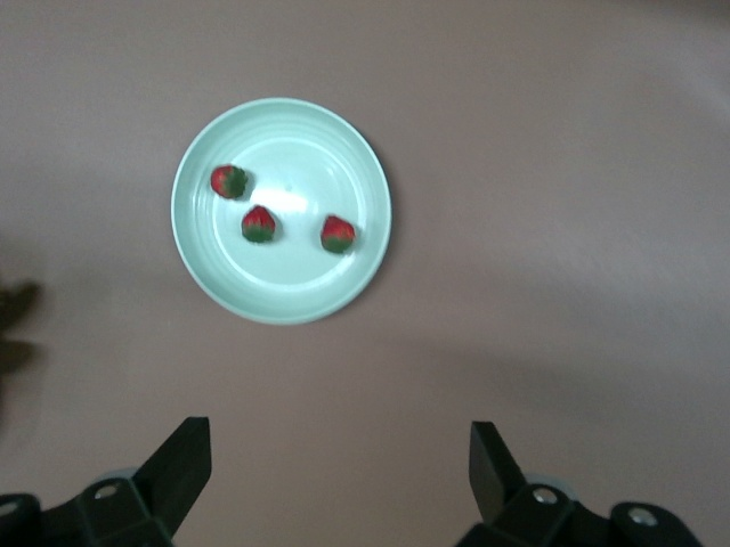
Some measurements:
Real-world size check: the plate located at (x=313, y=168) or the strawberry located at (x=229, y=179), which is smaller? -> strawberry
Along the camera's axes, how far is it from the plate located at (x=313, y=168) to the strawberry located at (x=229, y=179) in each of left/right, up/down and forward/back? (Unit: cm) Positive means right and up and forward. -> (-7.1, -1.5, -2.1)
